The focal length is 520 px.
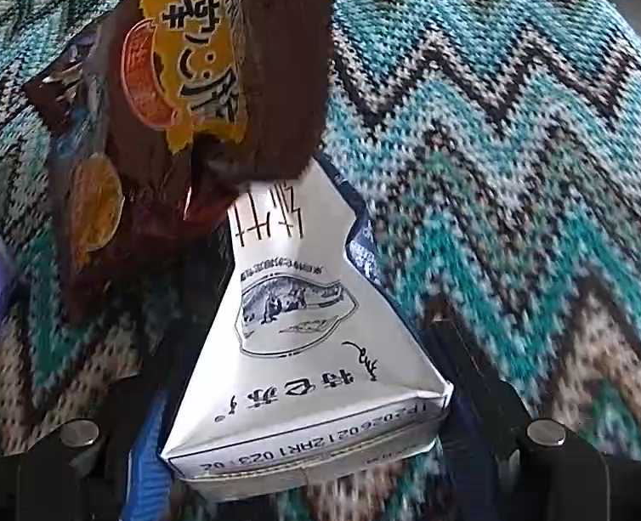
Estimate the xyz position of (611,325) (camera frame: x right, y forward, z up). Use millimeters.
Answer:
(77, 123, -19)

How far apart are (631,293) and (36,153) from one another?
8.58 inches

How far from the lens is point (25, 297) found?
0.492 feet

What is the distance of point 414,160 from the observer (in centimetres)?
16.3

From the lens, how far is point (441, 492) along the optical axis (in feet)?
0.354

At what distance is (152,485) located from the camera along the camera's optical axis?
0.077 m

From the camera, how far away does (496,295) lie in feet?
0.437

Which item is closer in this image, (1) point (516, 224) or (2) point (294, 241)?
(2) point (294, 241)

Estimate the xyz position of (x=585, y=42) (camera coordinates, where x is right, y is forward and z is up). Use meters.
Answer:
(0.113, 0.187, 0.089)

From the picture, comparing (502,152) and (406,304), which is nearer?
(406,304)

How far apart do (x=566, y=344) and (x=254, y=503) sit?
0.085 meters

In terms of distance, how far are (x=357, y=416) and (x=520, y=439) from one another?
0.028m

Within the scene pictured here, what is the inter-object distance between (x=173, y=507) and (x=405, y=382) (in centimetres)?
6.6

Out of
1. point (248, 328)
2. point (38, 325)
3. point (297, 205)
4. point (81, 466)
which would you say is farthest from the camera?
point (38, 325)

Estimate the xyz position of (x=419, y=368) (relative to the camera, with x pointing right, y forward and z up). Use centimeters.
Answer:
(1.8, 9.1, -2.0)

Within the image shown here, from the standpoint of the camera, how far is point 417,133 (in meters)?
0.168

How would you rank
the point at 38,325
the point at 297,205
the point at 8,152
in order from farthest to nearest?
the point at 8,152, the point at 38,325, the point at 297,205

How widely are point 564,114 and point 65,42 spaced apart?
9.48 inches

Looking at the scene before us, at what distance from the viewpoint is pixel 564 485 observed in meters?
0.065

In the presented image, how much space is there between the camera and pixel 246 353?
0.095 meters

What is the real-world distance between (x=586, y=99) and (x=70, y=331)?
0.191m

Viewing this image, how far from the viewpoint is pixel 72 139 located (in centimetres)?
14.5
